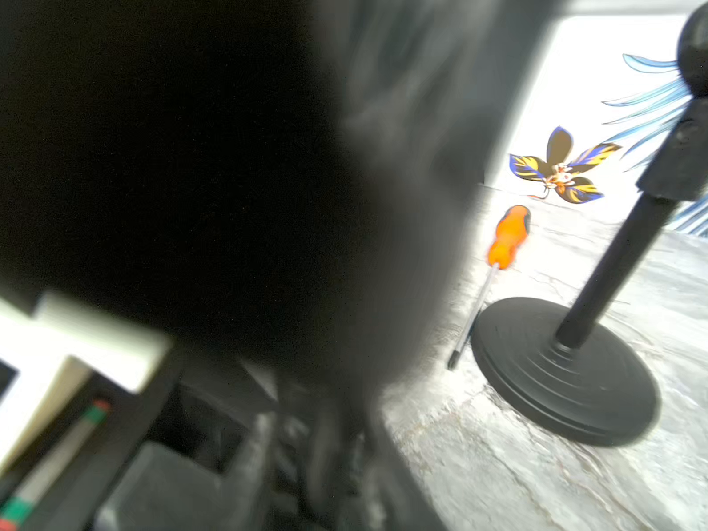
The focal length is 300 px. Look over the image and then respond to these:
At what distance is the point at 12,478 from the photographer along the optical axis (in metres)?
0.07

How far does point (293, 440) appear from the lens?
0.276 feet

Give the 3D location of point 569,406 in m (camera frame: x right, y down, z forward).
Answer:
(0.137, 0.085, 0.211)

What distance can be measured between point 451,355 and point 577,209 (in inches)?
15.30

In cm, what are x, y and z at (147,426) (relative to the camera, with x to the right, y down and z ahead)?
(-6.3, 4.6, 8.6)

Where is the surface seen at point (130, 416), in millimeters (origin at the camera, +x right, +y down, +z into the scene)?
(-69, 44, 85)

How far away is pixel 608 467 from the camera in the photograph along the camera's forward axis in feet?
0.66

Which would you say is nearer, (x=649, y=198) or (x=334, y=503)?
(x=334, y=503)

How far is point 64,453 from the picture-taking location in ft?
0.24

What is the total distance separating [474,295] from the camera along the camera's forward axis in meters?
0.31

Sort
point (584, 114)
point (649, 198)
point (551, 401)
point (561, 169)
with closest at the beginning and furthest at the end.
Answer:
1. point (649, 198)
2. point (551, 401)
3. point (584, 114)
4. point (561, 169)

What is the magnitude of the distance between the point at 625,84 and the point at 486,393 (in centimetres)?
44.7

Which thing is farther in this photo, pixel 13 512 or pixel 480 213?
pixel 480 213

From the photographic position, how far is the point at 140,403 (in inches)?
3.49

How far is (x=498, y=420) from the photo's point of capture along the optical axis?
0.21 m

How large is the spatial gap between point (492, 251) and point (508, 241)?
18 millimetres

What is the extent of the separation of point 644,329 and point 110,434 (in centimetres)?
39.8

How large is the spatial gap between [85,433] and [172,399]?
0.078 ft

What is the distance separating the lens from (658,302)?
0.34 meters

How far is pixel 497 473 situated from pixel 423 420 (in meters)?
0.05

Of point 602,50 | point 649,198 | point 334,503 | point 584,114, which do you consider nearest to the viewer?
point 334,503

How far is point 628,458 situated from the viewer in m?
0.21

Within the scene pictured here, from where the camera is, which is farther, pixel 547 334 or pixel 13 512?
pixel 547 334
